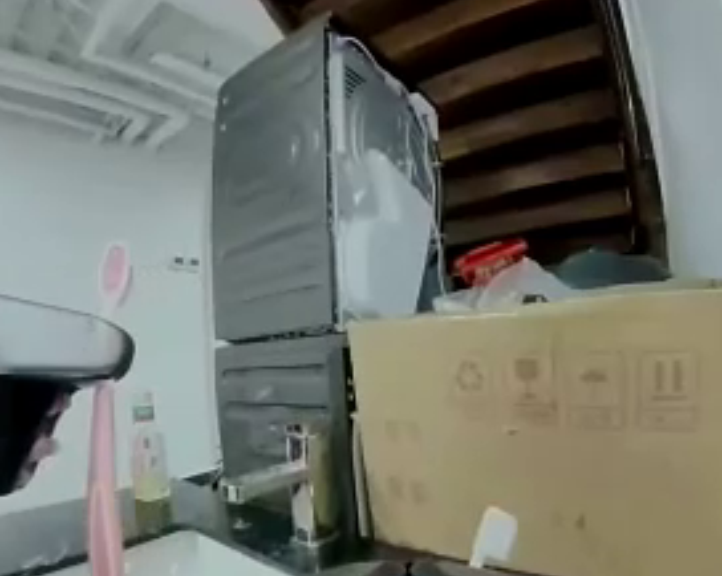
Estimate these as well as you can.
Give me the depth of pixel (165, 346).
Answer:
2473 mm
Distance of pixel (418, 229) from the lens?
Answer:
1116 mm
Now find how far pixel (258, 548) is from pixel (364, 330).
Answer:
328 mm
